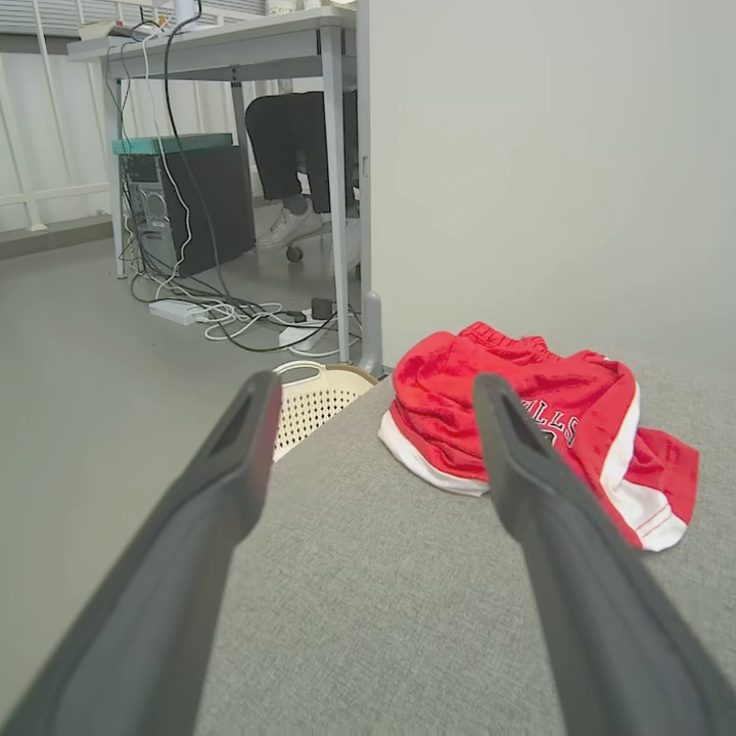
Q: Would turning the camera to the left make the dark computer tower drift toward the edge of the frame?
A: no
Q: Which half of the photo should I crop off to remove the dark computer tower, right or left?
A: left
